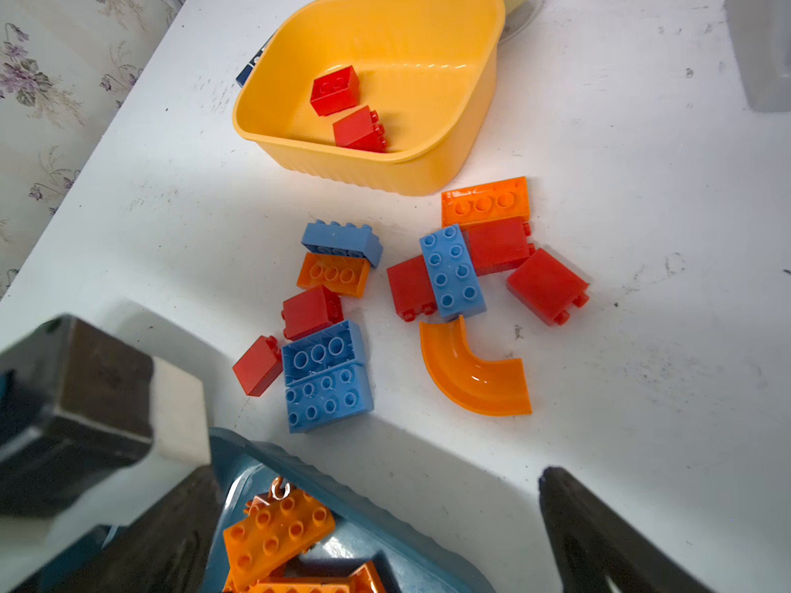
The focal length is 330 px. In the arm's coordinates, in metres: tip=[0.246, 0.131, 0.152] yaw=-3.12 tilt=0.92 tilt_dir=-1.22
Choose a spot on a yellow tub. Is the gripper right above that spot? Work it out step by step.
Yellow tub: pixel (420, 48)
Going straight down, the gripper lands at: (455, 456)
Error right in the image ≈ 0.002 m
Error up in the image ≈ 0.341 m
Image right, in the arm's axes = (cos(yaw), sin(yaw)) = (cos(-3.12), sin(-3.12)) = (-1.000, -0.022)
Image up, in the arm's axes = (-sin(yaw), cos(yaw)) = (0.022, -1.000)
Move = error right × image right + error up × image up = 0.002 × (-1.000, -0.022) + 0.341 × (0.022, -1.000) = (0.006, -0.341) m
Target = tip + move = (0.246, 0.131) + (0.006, -0.341) = (0.252, -0.210) m
Length of the move = √(0.006² + (-0.341)²) = 0.341 m
Lined up (within 0.02 m)? 0.341 ≥ 0.02, so no
